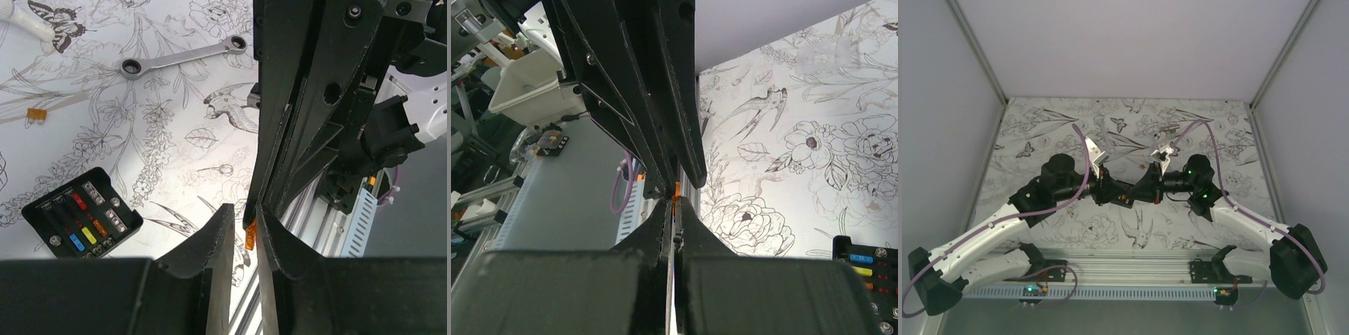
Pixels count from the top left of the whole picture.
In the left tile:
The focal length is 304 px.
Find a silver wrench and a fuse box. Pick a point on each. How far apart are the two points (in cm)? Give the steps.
Silver wrench: pixel (181, 56), depth ≈ 48.4 cm
Fuse box: pixel (81, 211), depth ≈ 32.6 cm
Gap in the image plane ≈ 24.0 cm
Depth gap = 48.4 - 32.6 = 15.8 cm
Total distance = √(gap in the image plane² + depth gap²) = √(24.0² + 15.8²) = 28.7 cm
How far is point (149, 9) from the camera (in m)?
0.50
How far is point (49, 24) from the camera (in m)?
0.42
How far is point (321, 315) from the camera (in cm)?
3.3
